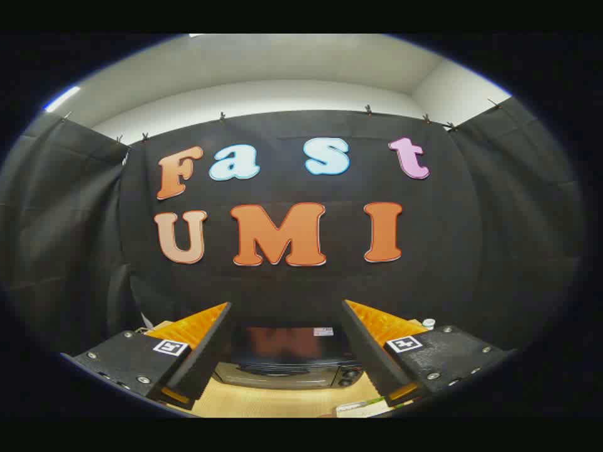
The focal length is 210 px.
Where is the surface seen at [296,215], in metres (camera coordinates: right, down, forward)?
(-0.018, -0.049, 0.786)

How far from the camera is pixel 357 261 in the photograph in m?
0.772

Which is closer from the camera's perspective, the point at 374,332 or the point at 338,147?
the point at 374,332

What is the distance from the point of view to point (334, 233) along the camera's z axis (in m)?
0.782

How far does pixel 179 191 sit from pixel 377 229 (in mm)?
889

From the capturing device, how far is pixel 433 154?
806 mm

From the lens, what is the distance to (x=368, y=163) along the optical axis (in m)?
0.803

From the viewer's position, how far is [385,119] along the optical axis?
825mm

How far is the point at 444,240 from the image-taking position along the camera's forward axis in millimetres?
771

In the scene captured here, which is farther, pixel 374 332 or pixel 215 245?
pixel 215 245

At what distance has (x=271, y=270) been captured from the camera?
2.556 feet

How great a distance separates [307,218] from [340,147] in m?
0.381

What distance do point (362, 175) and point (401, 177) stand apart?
0.606 feet

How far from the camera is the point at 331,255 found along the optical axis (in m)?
0.776

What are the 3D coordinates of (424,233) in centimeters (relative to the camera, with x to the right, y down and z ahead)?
(53.4, 3.3, 77.5)

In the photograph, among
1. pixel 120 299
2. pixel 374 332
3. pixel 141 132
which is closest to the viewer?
pixel 374 332

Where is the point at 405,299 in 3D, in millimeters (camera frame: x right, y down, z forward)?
(454, 352, 754)

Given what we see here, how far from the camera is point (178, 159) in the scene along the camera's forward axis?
0.834m

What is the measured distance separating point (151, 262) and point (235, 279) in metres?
0.472

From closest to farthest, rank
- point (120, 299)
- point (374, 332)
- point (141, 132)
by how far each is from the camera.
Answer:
1. point (374, 332)
2. point (120, 299)
3. point (141, 132)

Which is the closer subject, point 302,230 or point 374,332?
point 374,332

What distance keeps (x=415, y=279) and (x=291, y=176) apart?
720mm

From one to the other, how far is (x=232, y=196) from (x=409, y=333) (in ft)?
2.705
